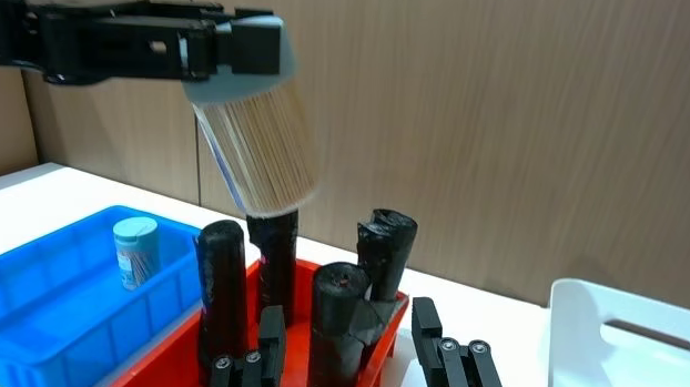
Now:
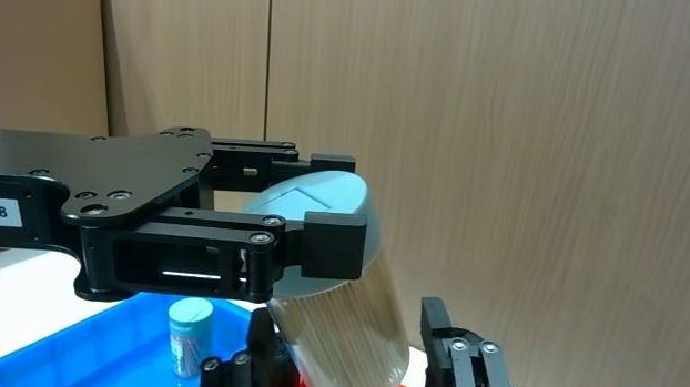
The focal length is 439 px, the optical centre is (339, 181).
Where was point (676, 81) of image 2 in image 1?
out of view
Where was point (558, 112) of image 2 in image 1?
[465, 20]
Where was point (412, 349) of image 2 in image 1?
[349, 254]
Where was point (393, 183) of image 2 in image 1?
[323, 100]
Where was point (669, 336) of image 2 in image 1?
[558, 210]
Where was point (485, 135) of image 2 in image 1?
[403, 47]
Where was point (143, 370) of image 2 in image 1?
[94, 289]
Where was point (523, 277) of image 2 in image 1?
[441, 175]
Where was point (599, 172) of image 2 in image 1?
[501, 72]
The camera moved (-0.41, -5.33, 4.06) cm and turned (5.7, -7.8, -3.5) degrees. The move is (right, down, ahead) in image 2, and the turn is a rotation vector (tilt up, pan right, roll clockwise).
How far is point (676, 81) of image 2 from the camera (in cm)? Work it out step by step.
Same point in image 1: out of view, so can't triangulate
Estimated depth ≈ 39.3 cm
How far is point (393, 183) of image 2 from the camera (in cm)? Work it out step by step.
Same point in image 1: (323, 100)
Lens distortion: small
Without the rotation = (323, 100) rotated by (-5.7, 7.8, 3.5) degrees = (386, 145)
Disparity in y = 145 - 183 = -38 px
Pixels from centre = 145 - 181 = -36 px
Depth = (focal length · move down - pixels from centre · move ahead) / disparity = (439 · (-5.33) - (-36) · 4.06) / (-38) = (-2339.87 - (-146.16)) / (-38) = -2193.71 / (-38) = 57.7 cm
